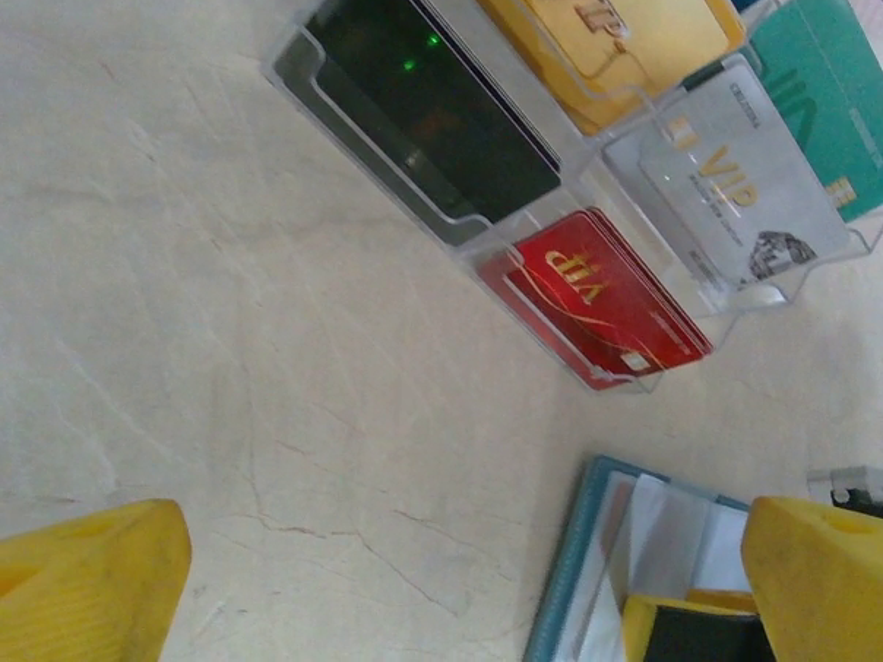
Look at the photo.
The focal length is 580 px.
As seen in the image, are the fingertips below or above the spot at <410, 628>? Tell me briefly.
In the image, the fingertips are above the spot at <410, 628>.

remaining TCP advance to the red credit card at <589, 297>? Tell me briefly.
13.8cm forward.

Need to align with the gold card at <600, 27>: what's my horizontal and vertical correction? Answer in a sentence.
Correction is 4.4cm right and 7.5cm up.

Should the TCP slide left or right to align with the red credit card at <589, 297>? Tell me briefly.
Right.

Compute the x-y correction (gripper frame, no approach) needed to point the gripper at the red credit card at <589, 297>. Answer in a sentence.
It's 5.1cm right and 2.1cm down.

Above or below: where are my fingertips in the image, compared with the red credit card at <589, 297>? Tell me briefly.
The fingertips appear below the red credit card at <589, 297> in the image.

